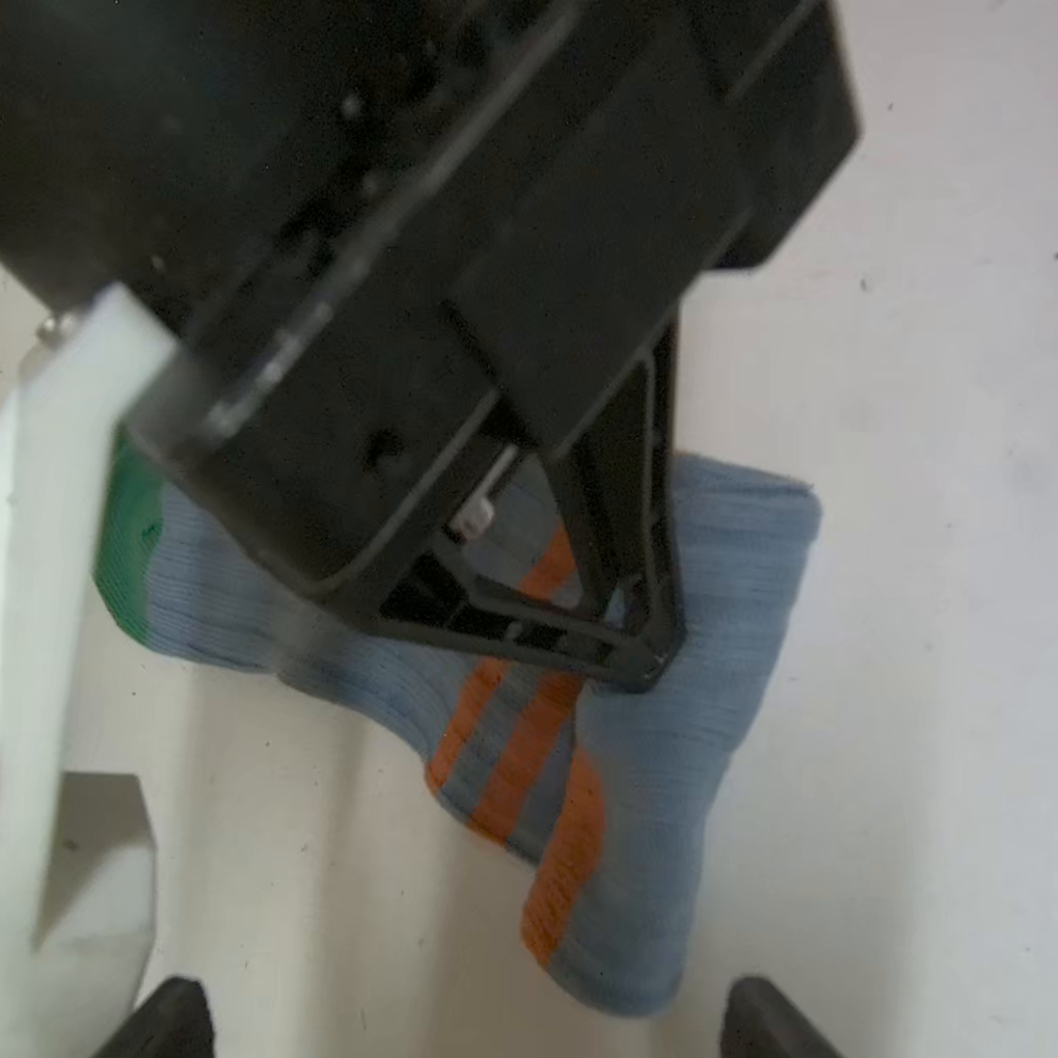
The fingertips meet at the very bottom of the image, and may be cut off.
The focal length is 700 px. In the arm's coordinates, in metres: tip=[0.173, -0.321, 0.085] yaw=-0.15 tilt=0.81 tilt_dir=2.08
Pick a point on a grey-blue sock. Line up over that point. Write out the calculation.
Grey-blue sock: at (650, 821)
Where the gripper would land: (597, 935)
Error right in the image ≈ 0.010 m
Error up in the image ≈ 0.021 m
Image right, in the arm's axes = (cos(yaw), sin(yaw)) = (cos(-0.15), sin(-0.15)) = (0.989, -0.149)
Image up, in the arm's axes = (-sin(yaw), cos(yaw)) = (0.149, 0.989)
Move = error right * image right + error up * image up = 0.010 * (0.989, -0.149) + 0.021 * (0.149, 0.989) = (0.013, 0.019) m
Goal = tip + move = (0.173, -0.321) + (0.013, 0.019) = (0.186, -0.302) m
Distance to move = sqrt(0.013^2 + 0.019^2) = 0.023 m
Already lined up (within 0.02 m)? 0.023 >= 0.02, so no
